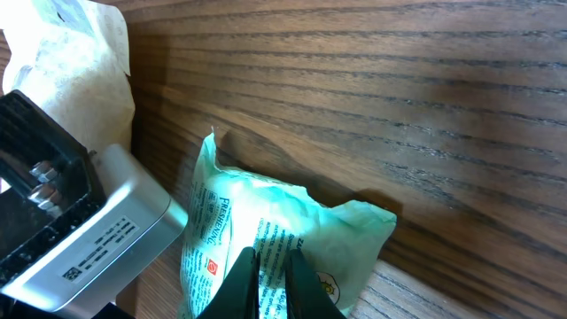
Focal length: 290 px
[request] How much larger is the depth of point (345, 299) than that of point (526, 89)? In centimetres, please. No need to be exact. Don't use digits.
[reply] Two centimetres
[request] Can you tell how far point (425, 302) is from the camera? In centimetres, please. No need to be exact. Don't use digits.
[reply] Nine centimetres
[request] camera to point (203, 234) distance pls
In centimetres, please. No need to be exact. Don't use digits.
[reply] Twelve centimetres
